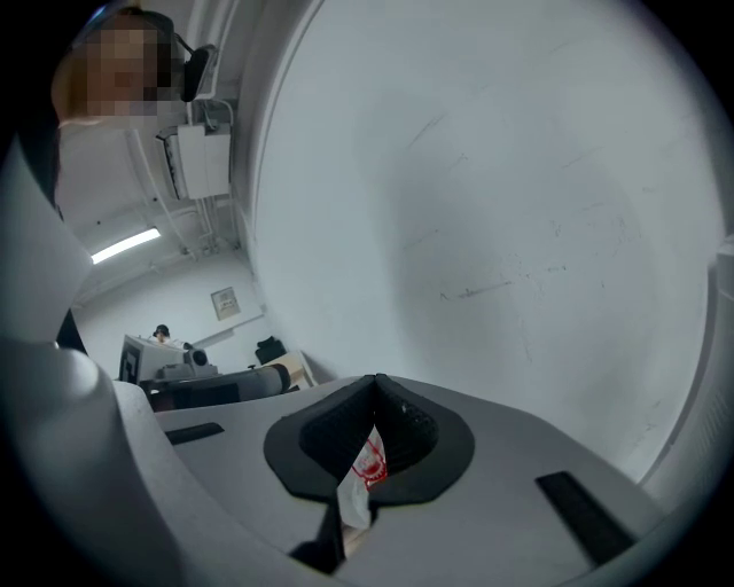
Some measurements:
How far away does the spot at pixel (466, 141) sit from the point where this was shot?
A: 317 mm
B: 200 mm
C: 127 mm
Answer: B
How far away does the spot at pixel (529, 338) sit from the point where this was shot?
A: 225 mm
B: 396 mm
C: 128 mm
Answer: A
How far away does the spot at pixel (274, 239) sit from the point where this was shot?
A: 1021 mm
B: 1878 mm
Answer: A
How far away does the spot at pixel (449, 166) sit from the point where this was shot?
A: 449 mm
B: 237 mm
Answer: B
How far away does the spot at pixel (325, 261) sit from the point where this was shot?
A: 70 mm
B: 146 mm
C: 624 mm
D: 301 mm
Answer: C
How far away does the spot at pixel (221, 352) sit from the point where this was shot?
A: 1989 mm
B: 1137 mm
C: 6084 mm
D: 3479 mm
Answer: A
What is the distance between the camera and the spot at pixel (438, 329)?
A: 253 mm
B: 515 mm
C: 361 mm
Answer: C
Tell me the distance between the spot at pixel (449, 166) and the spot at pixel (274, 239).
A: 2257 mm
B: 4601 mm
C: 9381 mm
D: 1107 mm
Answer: D
